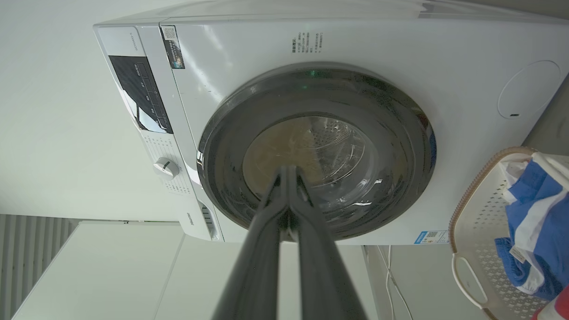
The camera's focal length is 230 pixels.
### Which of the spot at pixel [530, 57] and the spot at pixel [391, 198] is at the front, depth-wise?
The spot at pixel [530, 57].

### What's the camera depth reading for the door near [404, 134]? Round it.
0.41 meters.

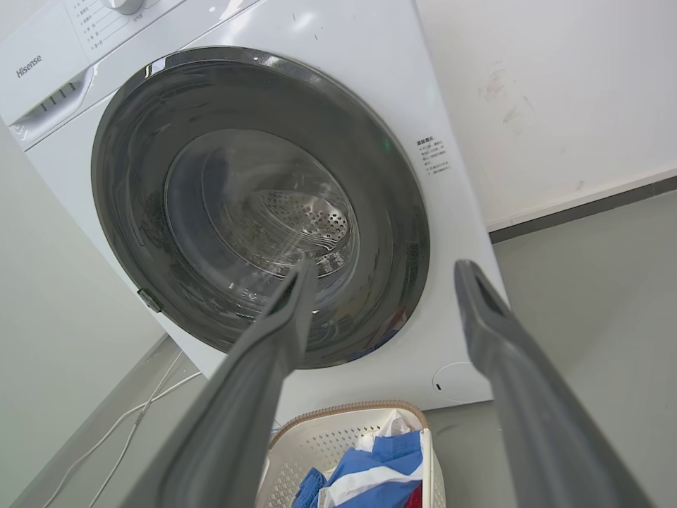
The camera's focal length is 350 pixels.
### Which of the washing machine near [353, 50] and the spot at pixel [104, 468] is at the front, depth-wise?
The washing machine near [353, 50].

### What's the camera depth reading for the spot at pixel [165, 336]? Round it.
1.51 meters.

